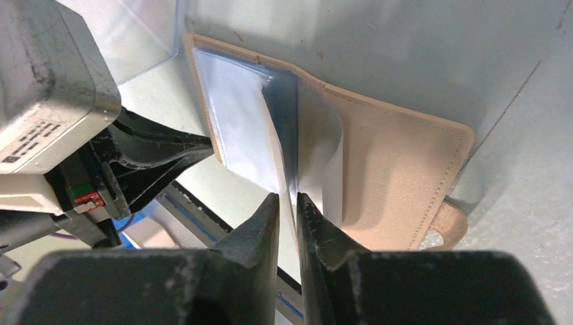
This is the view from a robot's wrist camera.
Depth of the surface at 446,68 from the viewer, in centimetres?
Answer:
Around 9.5 centimeters
Depth of the surface at 514,36 from the viewer, in centimetres?
Answer:
Around 7.9 centimeters
Depth of the surface at 84,116 from the viewer, in centimetres?
Answer:
Around 8.1 centimeters
Depth of the surface at 510,135 from the viewer, in centimetres?
Answer:
Around 9.4 centimeters
Depth of the surface at 170,46 from the viewer, in centimetres?
Answer:
Around 19.3 centimeters
